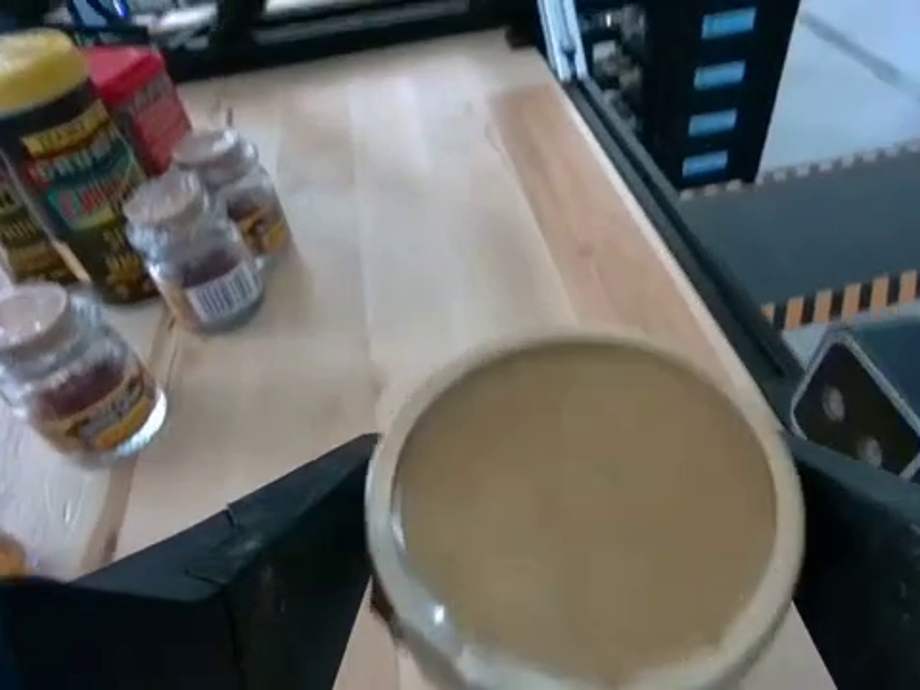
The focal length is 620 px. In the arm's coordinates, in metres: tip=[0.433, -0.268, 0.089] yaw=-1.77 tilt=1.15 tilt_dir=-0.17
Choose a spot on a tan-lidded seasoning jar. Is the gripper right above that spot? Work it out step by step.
Tan-lidded seasoning jar: at (581, 503)
Spot straight below the gripper: (562, 457)
Gap right in the image ≈ 0.001 m
Gap up in the image ≈ -0.017 m
Image right, in the arm's axes = (cos(yaw), sin(yaw)) = (cos(-1.77), sin(-1.77)) = (-0.198, -0.980)
Image up, in the arm's axes = (-sin(yaw), cos(yaw)) = (0.980, -0.198)
Move = gap right × image right + gap up × image up = 0.001 × (-0.198, -0.980) + (-0.017) × (0.980, -0.198) = (-0.017, 0.002) m
Target = tip + move = (0.433, -0.268) + (-0.017, 0.002) = (0.416, -0.266) m
Length of the move = √((-0.017)² + 0.002²) = 0.017 m
Lined up (within 0.02 m)? 0.017 < 0.02, so yes
